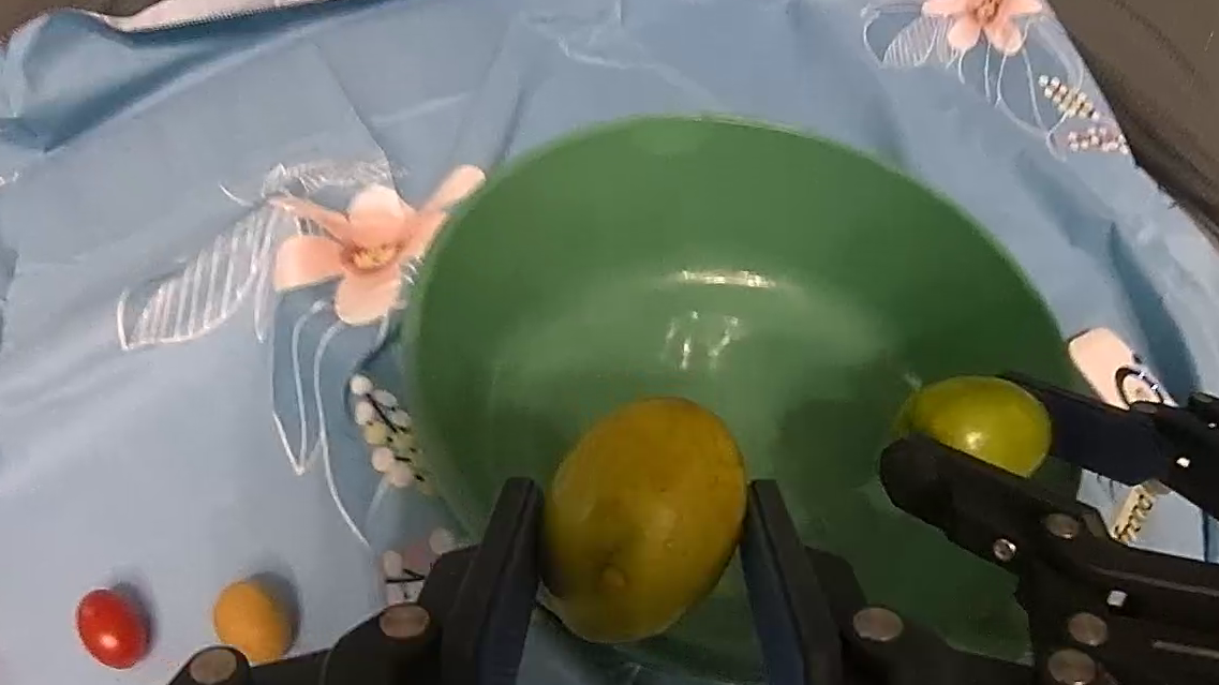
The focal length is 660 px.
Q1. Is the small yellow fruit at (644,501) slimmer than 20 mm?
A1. No

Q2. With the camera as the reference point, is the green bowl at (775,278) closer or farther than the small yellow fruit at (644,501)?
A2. farther

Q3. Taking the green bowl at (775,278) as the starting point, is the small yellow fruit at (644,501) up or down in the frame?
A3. down

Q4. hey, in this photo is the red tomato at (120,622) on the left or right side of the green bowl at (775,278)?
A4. left

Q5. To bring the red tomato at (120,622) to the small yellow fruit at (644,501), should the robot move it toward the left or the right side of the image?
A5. right

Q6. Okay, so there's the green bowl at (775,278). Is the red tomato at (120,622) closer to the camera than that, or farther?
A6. closer

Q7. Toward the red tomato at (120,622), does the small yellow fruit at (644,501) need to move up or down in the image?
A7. down

